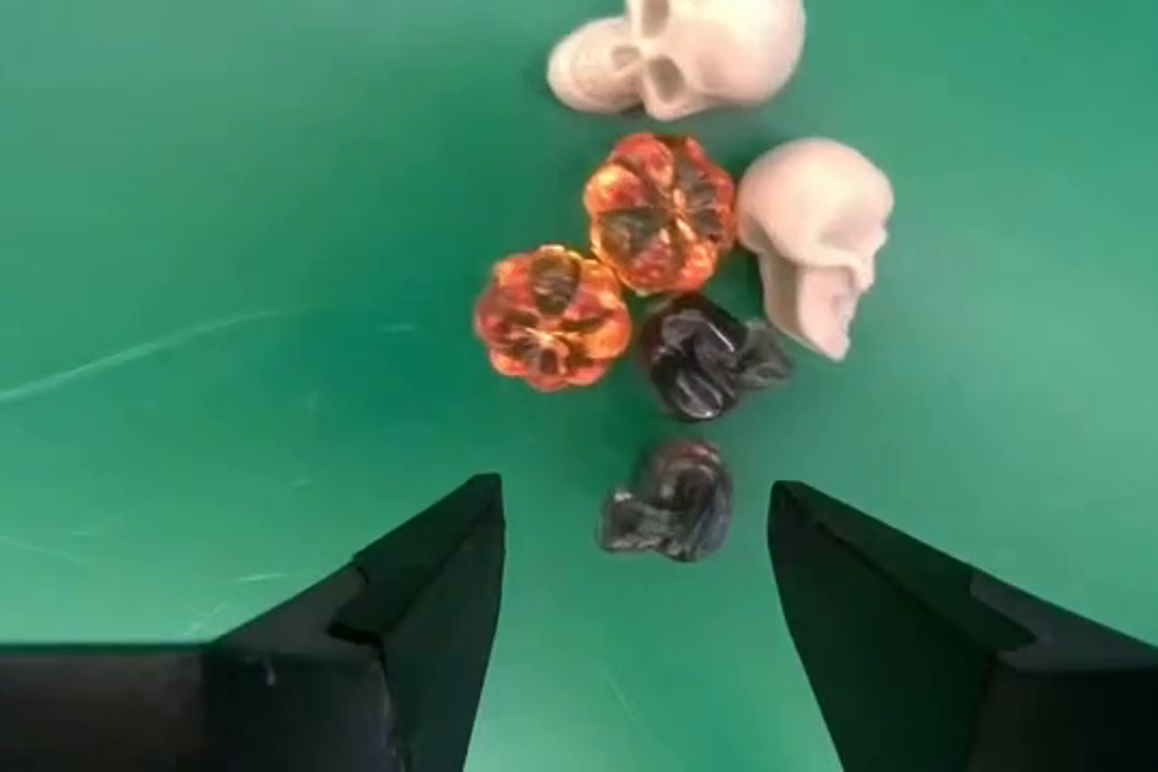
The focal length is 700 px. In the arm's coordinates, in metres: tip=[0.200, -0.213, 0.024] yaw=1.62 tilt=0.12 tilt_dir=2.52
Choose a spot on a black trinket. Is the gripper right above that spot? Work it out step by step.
Black trinket: at (667, 500)
Going straight down, the gripper lands at: (637, 491)
Error right in the picture ≈ 0.005 m
Error up in the picture ≈ -0.001 m
Picture right, in the arm's axes = (cos(yaw), sin(yaw)) = (cos(1.62), sin(1.62)) = (-0.049, 0.999)
Picture up, in the arm's axes = (-sin(yaw), cos(yaw)) = (-0.999, -0.049)
Move = error right × picture right + error up × picture up = 0.005 × (-0.049, 0.999) + (-0.001) × (-0.999, -0.049) = (0.001, 0.005) m
New position = tip + move = (0.200, -0.213) + (0.001, 0.005) = (0.201, -0.208) m
Length of the move = √(0.001² + 0.005²) = 0.005 m
Lined up (within 0.02 m)? 0.005 < 0.02, so yes
